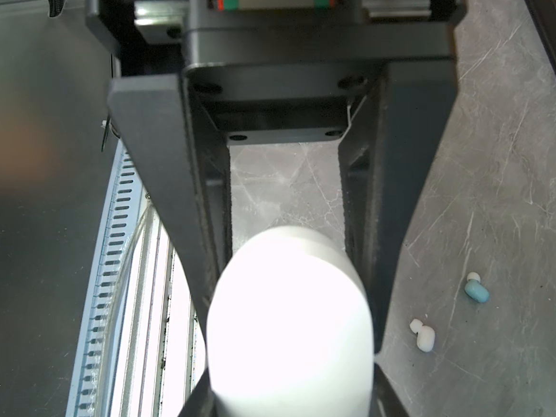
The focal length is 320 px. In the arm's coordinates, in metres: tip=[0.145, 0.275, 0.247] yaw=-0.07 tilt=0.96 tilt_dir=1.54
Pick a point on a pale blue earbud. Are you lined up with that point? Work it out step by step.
Pale blue earbud: pixel (475, 289)
Going straight down, the gripper lands at: (290, 379)
Gap right in the picture ≈ 0.169 m
Gap up in the picture ≈ 0.072 m
Picture right, in the arm's axes = (cos(yaw), sin(yaw)) = (cos(-0.07), sin(-0.07)) = (0.998, -0.070)
Picture up, in the arm's axes = (-sin(yaw), cos(yaw)) = (0.070, 0.998)
Move = gap right × picture right + gap up × picture up = 0.169 × (0.998, -0.070) + 0.072 × (0.070, 0.998) = (0.174, 0.060) m
Target = tip + move = (0.145, 0.275) + (0.174, 0.060) = (0.319, 0.335) m
Length of the move = √(0.174² + 0.060²) = 0.184 m
Lined up (within 0.02 m)? 0.184 ≥ 0.02, so no
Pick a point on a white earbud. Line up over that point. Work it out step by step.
White earbud: pixel (423, 335)
Going straight down, the gripper lands at: (290, 379)
Gap right in the picture ≈ 0.112 m
Gap up in the picture ≈ 0.034 m
Picture right, in the arm's axes = (cos(yaw), sin(yaw)) = (cos(-0.07), sin(-0.07)) = (0.998, -0.070)
Picture up, in the arm's axes = (-sin(yaw), cos(yaw)) = (0.070, 0.998)
Move = gap right × picture right + gap up × picture up = 0.112 × (0.998, -0.070) + 0.034 × (0.070, 0.998) = (0.114, 0.026) m
Target = tip + move = (0.145, 0.275) + (0.114, 0.026) = (0.259, 0.301) m
Length of the move = √(0.114² + 0.026²) = 0.117 m
Lined up to begin with (within 0.02 m)? 0.117 ≥ 0.02, so no
